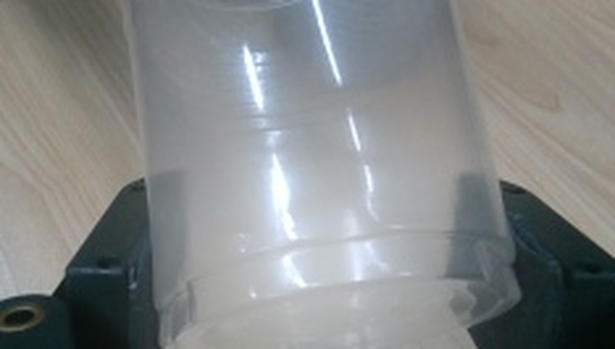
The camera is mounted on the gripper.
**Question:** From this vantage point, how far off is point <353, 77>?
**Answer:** The camera is separated from point <353, 77> by 7.1 cm.

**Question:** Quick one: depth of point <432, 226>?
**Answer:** Point <432, 226> sits 7.0 cm from the camera.

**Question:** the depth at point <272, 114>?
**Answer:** Point <272, 114> sits 7.0 cm from the camera.

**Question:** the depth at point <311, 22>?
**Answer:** From the lens, point <311, 22> is about 7.1 cm away.

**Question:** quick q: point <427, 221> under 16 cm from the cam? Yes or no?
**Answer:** Yes

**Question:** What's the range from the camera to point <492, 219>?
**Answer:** The depth at point <492, 219> is 7.7 cm.

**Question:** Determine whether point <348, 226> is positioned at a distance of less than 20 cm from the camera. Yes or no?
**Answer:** Yes

